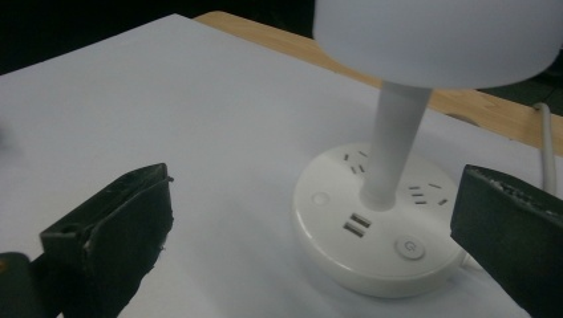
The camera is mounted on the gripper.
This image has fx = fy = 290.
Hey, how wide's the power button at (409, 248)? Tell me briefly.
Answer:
1.7 cm or so.
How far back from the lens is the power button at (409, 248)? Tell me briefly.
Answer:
I'd say 17.0 cm.
